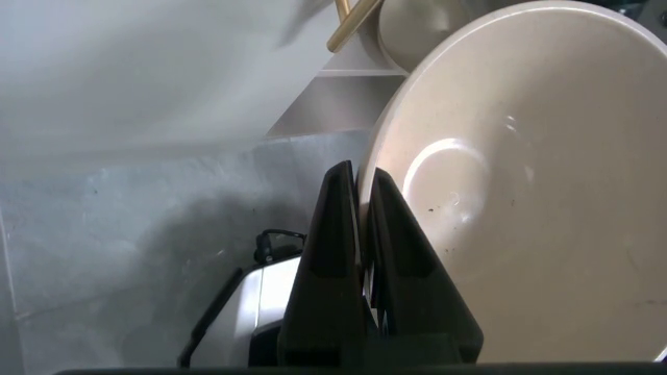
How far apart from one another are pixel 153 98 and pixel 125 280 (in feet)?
1.541

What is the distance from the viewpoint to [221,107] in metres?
0.381

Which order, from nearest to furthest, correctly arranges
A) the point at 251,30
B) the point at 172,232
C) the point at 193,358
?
the point at 251,30, the point at 193,358, the point at 172,232

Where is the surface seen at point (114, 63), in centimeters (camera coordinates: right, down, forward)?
(-16.4, -9.6, 25.3)

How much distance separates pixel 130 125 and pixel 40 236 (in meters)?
0.387

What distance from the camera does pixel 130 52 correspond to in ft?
0.800

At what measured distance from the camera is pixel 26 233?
1.911 ft

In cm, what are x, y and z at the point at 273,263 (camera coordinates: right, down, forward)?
(-9.3, 11.2, 53.0)

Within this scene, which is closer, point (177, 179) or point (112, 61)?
point (112, 61)

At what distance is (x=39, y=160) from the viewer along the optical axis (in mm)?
448

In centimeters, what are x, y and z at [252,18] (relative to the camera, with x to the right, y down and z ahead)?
(-5.6, -12.0, 23.5)

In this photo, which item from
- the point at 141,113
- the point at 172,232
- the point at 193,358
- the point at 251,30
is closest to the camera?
the point at 251,30

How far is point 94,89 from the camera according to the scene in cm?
28.6

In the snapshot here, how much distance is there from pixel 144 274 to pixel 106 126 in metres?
0.391

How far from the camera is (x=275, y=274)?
523mm

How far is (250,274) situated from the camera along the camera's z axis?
51.3cm

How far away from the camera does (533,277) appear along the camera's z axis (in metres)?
0.158

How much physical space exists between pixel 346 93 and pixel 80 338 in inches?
26.45

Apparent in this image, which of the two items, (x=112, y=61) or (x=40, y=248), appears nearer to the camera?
(x=112, y=61)

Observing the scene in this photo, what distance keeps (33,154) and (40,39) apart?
0.947 ft

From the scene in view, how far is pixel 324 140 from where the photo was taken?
0.885 metres

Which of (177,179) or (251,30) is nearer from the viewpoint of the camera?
(251,30)

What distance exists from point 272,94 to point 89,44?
182 mm
